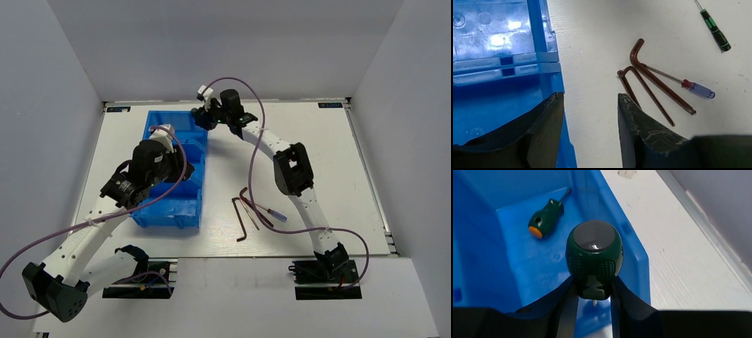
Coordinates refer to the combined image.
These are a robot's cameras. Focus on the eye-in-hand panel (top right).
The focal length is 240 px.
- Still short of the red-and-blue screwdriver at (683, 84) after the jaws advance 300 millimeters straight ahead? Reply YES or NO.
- NO
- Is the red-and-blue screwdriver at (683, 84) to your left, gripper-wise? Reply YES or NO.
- NO
